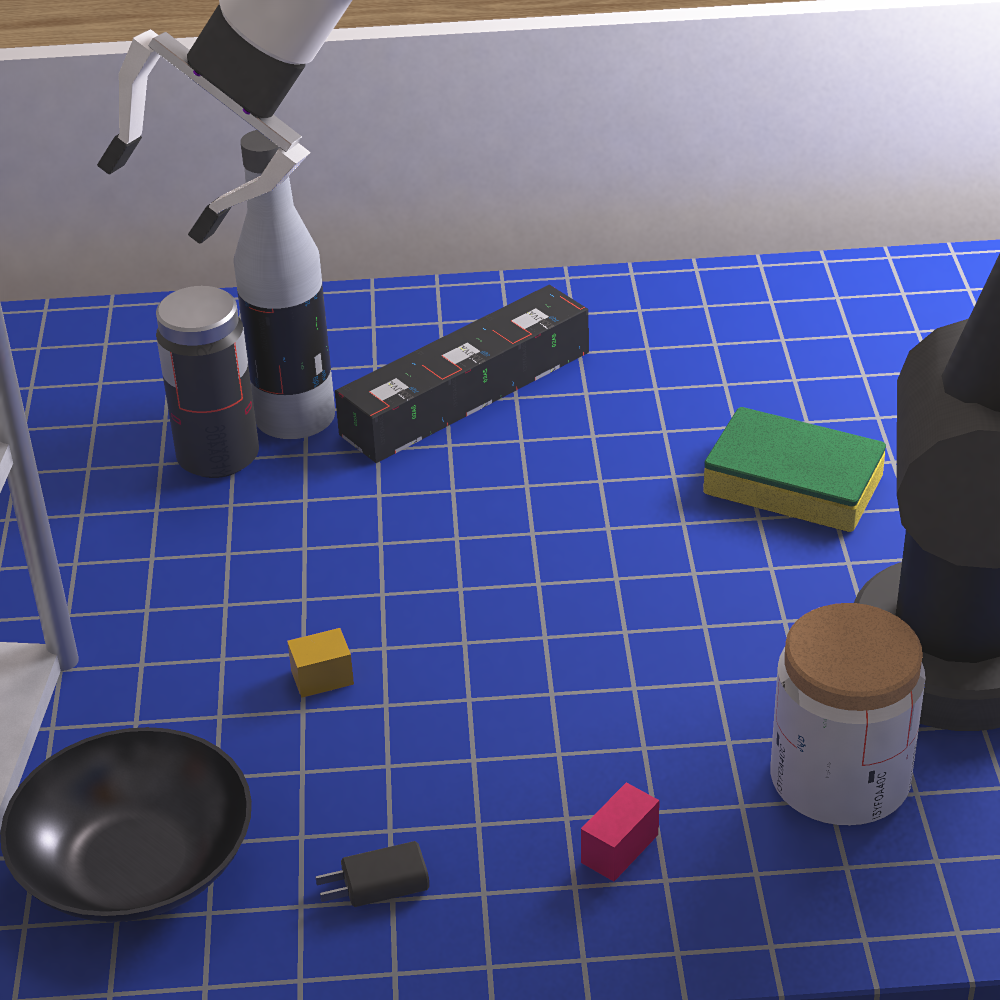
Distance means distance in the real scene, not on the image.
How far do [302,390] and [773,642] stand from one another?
1.290 feet

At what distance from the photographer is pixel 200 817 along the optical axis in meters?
1.237

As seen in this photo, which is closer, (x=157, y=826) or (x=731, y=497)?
(x=157, y=826)

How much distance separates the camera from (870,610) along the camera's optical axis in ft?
3.961

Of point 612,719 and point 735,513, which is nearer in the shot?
point 612,719

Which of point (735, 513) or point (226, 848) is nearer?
point (226, 848)

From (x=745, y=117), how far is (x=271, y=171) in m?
0.638

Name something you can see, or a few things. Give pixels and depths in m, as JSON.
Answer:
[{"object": "sponge", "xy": [794, 468], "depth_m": 1.438}, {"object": "bowl", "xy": [126, 823], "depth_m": 1.240}]

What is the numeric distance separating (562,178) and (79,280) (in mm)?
412

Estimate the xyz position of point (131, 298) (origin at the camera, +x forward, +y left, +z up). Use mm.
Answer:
(1679, 296, 162)

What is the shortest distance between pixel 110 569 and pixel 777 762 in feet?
1.582

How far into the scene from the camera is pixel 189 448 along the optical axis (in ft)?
4.846

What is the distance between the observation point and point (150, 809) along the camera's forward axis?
1248 mm

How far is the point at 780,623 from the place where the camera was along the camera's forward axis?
136.2 centimetres

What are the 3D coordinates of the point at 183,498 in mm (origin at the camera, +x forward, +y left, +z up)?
(1480, 224, 1)

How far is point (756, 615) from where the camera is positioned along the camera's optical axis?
136.8 cm

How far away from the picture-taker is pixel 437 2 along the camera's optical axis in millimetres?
3633

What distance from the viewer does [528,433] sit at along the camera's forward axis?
152.6 centimetres
